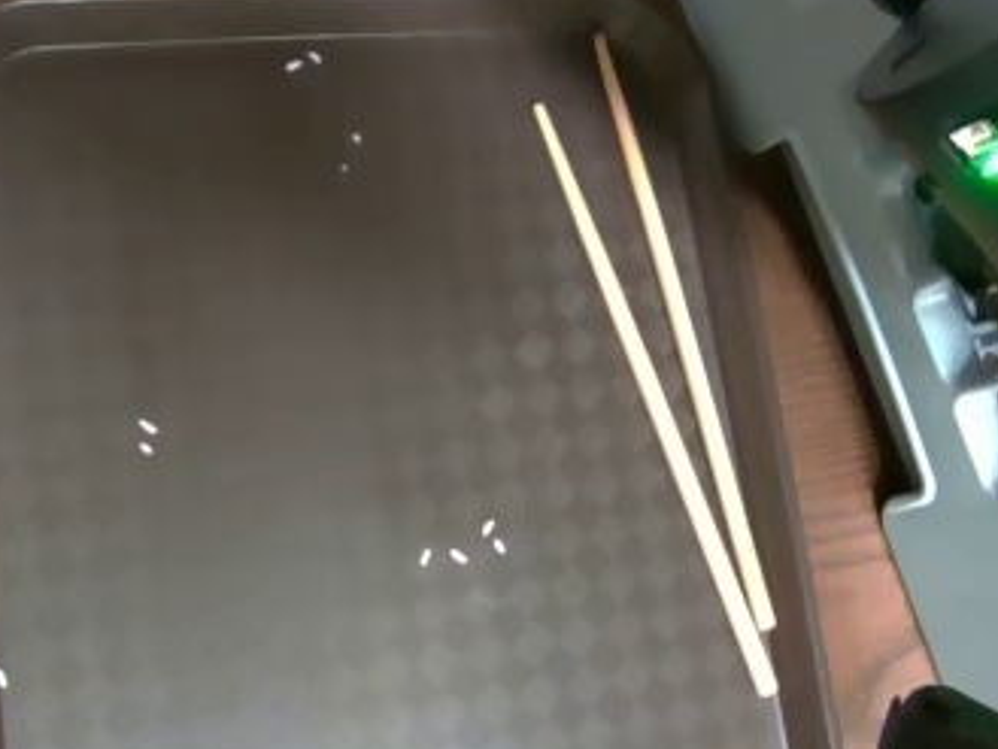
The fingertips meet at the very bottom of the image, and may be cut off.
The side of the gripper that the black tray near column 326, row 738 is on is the left.
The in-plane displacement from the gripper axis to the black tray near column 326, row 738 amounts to 0.032 metres to the left and 0.178 metres down.
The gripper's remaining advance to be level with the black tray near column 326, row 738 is 0.175 metres.
